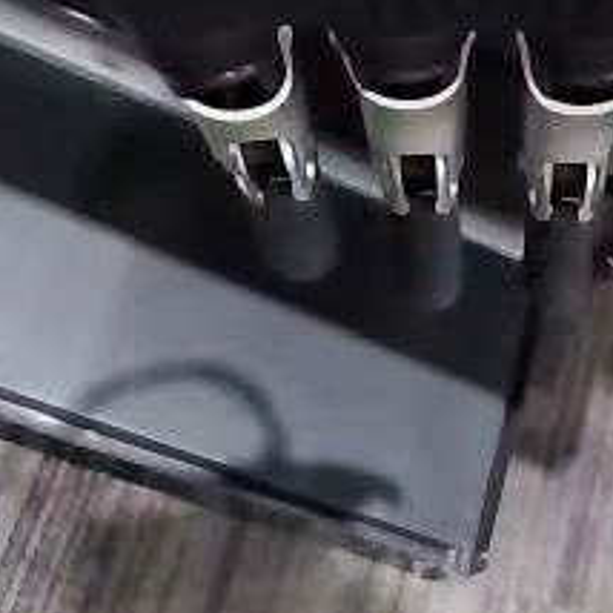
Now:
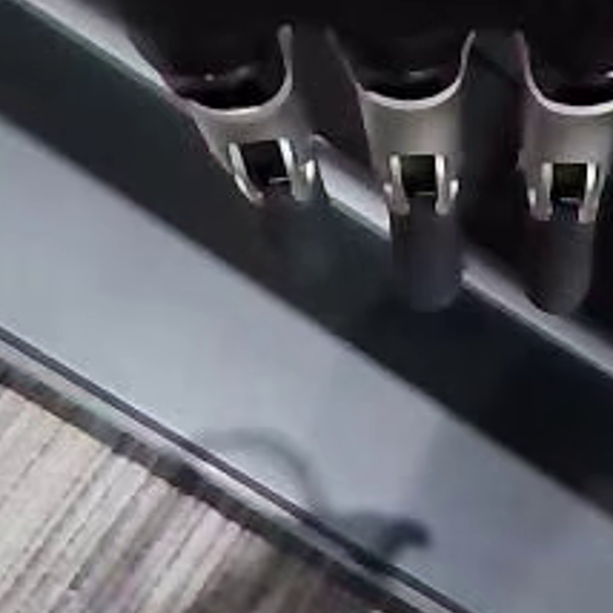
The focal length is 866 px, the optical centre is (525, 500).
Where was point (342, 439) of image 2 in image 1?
[14, 294]
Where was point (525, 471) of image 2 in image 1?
[247, 299]
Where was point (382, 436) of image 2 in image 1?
[64, 284]
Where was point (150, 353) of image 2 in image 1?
out of view
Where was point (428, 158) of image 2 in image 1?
on the gripper
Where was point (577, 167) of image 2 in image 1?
on the gripper
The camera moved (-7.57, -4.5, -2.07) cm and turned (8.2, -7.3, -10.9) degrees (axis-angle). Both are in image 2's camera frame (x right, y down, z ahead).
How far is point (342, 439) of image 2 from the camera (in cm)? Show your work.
Match in image 1: (14, 294)
Lens distortion: small
With the camera's turn undone = (14, 294) rotated by (-8.2, 7.3, 10.9) degrees = (196, 355)
Shift in x = 196 - 342 = -146 px
Pixels from centre = 196 - 525 = -329 px
Depth = (focal length * move right - pixels from centre * move ahead) / shift = (866 * (-7.57) - (-329) * (-2.07)) / (-146) = (-6555.62 - 681.03) / (-146) = -7236.65 / (-146) = 49.6 cm
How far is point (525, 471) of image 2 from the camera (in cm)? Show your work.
Match in image 1: (247, 299)
Lens distortion: small
With the camera's turn undone = (247, 299) rotated by (-8.2, 7.3, 10.9) degrees = (398, 394)
Shift in x = 398 - 525 = -127 px
Pixels from centre = 398 - 525 = -127 px
Depth = (focal length * move right - pixels from centre * move ahead) / shift = (866 * (-7.57) - (-127) * (-2.07)) / (-127) = (-6555.62 - 262.89) / (-127) = -6818.51 / (-127) = 53.7 cm
